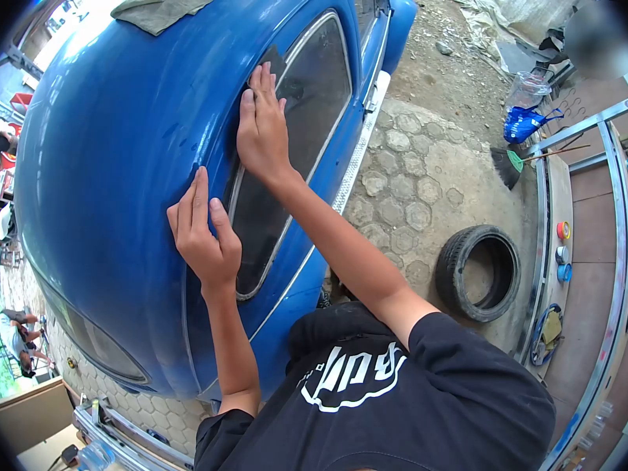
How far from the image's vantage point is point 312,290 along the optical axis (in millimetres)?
807

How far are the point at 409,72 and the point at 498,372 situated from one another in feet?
7.38

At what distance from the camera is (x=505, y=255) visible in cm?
123.1

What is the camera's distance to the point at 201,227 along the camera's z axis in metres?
0.24

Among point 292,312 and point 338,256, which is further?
point 292,312

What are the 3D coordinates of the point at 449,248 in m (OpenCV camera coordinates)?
(0.827, 0.076, 1.314)

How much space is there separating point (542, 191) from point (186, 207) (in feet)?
6.88

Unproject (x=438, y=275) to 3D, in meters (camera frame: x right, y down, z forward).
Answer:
(0.782, 0.243, 1.354)

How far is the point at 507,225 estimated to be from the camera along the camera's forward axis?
4.660 ft

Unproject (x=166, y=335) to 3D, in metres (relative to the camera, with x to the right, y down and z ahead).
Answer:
(-0.272, 0.179, 0.352)

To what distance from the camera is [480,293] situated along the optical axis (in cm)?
140.0

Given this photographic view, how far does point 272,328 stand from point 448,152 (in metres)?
1.65

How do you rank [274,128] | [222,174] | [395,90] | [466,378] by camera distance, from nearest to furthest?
1. [466,378]
2. [274,128]
3. [222,174]
4. [395,90]

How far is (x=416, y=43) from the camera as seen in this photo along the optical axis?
5.482ft

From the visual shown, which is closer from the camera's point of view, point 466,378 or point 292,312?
point 466,378

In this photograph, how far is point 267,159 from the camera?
27.6 centimetres

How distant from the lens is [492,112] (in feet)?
5.25

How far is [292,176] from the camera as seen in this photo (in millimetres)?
303

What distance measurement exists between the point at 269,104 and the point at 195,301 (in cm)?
30.8

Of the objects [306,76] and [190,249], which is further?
[306,76]

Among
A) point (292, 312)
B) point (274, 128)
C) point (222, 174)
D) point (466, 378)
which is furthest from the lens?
point (292, 312)

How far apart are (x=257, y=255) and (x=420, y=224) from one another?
1.24 metres

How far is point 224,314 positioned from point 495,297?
176.5 centimetres
